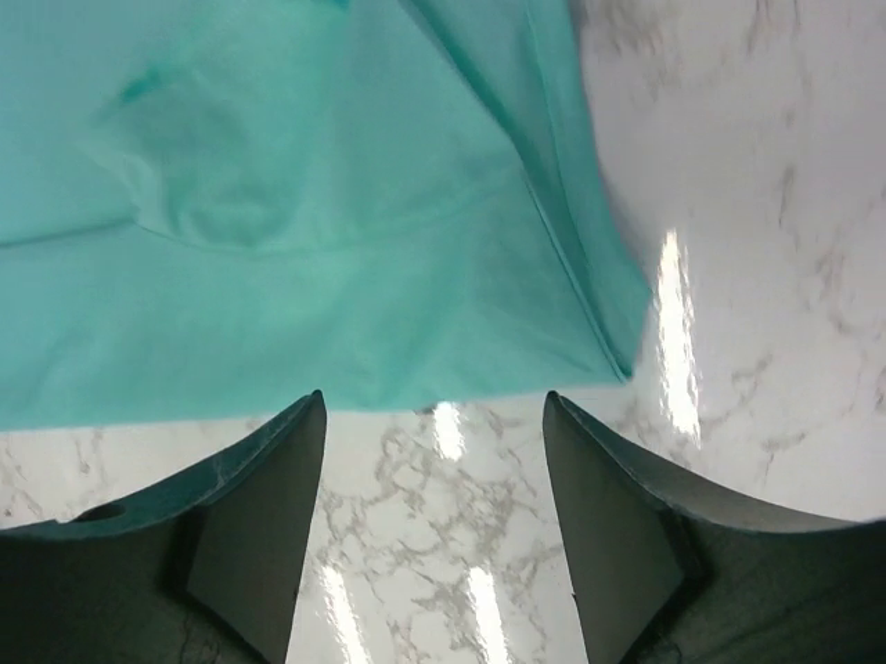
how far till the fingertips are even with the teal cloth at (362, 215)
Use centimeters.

around 11.5 cm

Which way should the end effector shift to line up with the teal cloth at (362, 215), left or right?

left

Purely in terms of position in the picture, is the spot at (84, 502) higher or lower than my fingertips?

lower

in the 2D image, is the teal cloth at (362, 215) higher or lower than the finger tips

higher

